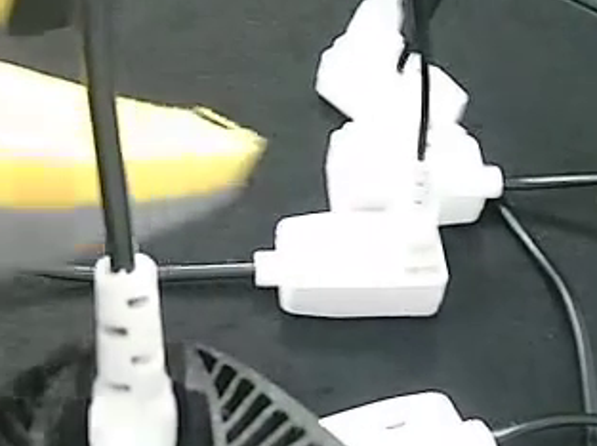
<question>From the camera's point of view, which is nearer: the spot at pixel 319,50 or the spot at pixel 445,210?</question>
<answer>spot at pixel 445,210</answer>
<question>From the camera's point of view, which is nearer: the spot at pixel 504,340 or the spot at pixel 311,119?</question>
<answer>spot at pixel 504,340</answer>
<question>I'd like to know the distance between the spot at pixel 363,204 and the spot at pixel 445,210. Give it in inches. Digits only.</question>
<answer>1</answer>
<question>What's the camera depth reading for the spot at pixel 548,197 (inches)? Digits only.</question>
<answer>12</answer>
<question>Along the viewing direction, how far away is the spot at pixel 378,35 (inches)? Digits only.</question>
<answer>12</answer>
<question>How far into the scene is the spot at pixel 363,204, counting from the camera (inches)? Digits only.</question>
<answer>11</answer>
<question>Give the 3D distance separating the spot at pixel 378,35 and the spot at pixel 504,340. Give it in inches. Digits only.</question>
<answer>4</answer>
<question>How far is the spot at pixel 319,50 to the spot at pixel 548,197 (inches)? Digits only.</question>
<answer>4</answer>
